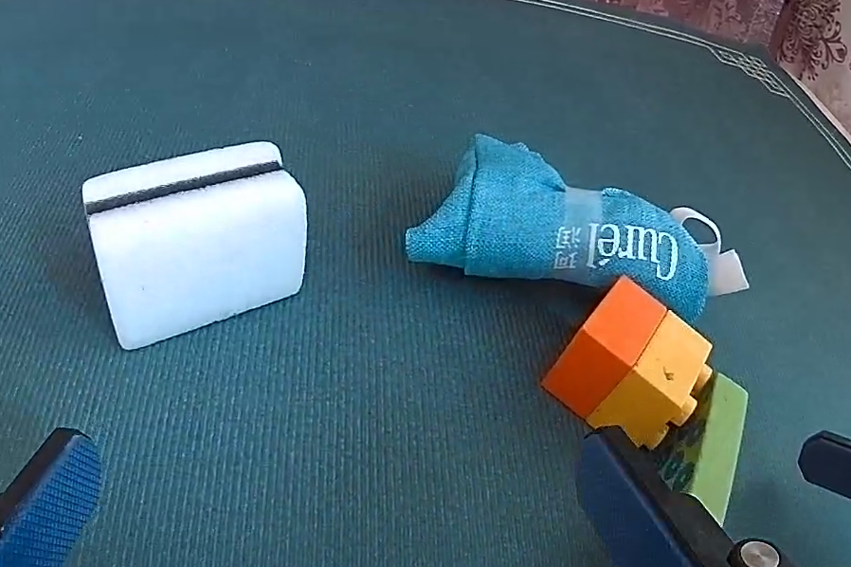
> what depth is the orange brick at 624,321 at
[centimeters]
It's roughly 15.5 cm from the lens.
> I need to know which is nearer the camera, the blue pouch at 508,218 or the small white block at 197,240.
The small white block, I think.
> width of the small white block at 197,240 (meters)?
Best guess: 0.058 m.
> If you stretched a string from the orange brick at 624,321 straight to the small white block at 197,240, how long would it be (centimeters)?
I get 12.2 cm.
